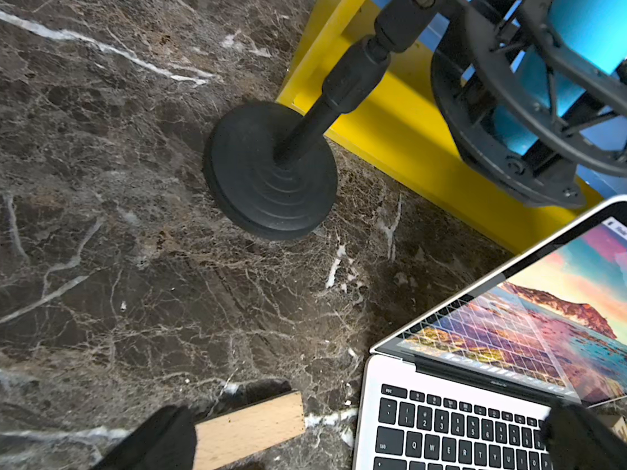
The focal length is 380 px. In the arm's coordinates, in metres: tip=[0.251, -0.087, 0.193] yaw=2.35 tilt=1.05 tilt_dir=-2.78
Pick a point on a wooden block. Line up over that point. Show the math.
Wooden block: pixel (239, 433)
Where the gripper would land: (199, 411)
Gap right in the picture ~ 0.023 m
Gap up in the picture ~ -0.011 m
Picture right, in the arm's axes = (cos(yaw), sin(yaw)) = (cos(2.35), sin(2.35)) = (-0.703, 0.711)
Picture up, in the arm's axes = (-sin(yaw), cos(yaw)) = (-0.711, -0.703)
Move = gap right * picture right + gap up * picture up = 0.023 * (-0.703, 0.711) + (-0.011) * (-0.711, -0.703) = (-0.008, 0.024) m
Target = tip + move = (0.251, -0.087) + (-0.008, 0.024) = (0.243, -0.063) m
Length of the move = sqrt((-0.008)**2 + 0.024**2) = 0.025 m
Lined up before the move (within 0.02 m)? 0.025 >= 0.02, so no
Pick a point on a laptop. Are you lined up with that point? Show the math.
Laptop: pixel (609, 314)
Where the gripper would land: (199, 411)
Gap right in the picture ~ 0.210 m
Gap up in the picture ~ 0.052 m
Picture right, in the arm's axes = (cos(yaw), sin(yaw)) = (cos(2.35), sin(2.35)) = (-0.703, 0.711)
Picture up, in the arm's axes = (-sin(yaw), cos(yaw)) = (-0.711, -0.703)
Move = gap right * picture right + gap up * picture up = 0.210 * (-0.703, 0.711) + 0.052 * (-0.711, -0.703) = (-0.185, 0.113) m
Target = tip + move = (0.251, -0.087) + (-0.185, 0.113) = (0.066, 0.026) m
Length of the move = sqrt((-0.185)**2 + 0.113**2) = 0.217 m
Lined up (within 0.02 m)? 0.217 >= 0.02, so no
